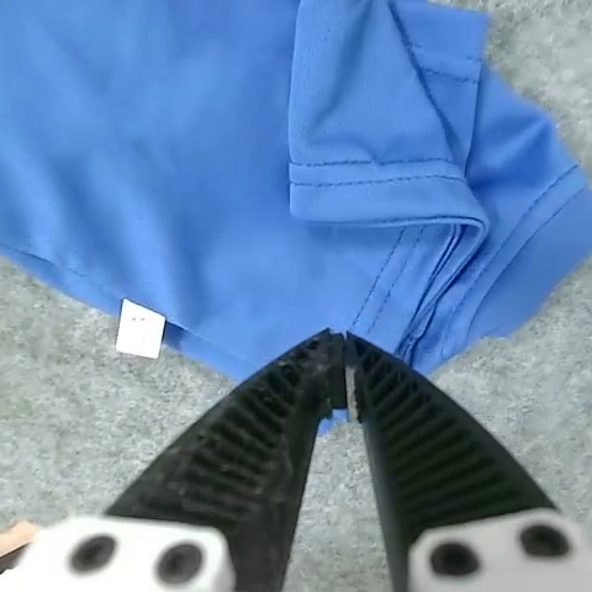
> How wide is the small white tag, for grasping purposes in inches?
0.6
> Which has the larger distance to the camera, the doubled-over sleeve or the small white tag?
small white tag
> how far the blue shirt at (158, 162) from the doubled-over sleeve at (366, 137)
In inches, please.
2.8
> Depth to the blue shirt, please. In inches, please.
7.5
